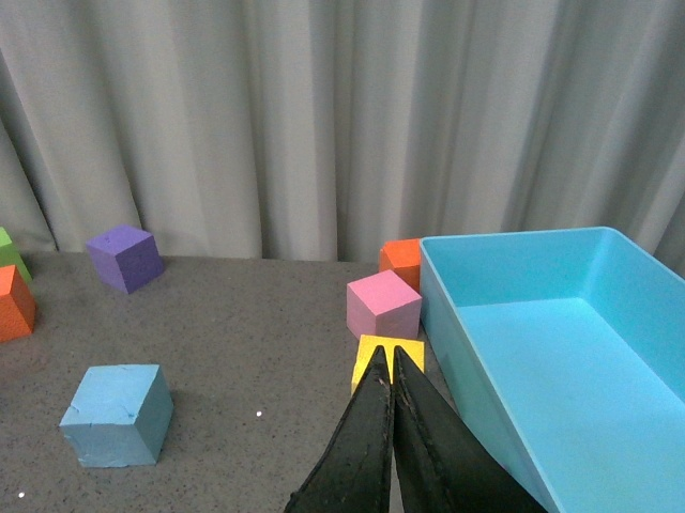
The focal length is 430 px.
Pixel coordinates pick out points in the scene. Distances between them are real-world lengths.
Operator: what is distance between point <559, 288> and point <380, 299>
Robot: roughly 25.3 cm
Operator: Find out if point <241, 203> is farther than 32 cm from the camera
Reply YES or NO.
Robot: YES
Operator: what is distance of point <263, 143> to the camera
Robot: It's about 56.9 cm away.
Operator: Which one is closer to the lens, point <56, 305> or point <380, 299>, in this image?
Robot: point <380, 299>
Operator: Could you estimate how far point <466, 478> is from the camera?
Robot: Looks like 6.2 cm.
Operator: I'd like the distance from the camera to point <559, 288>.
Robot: It's 53.7 cm away.
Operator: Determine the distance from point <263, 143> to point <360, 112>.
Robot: Estimated: 13.4 cm.
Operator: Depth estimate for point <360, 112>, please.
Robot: About 55.1 cm from the camera.
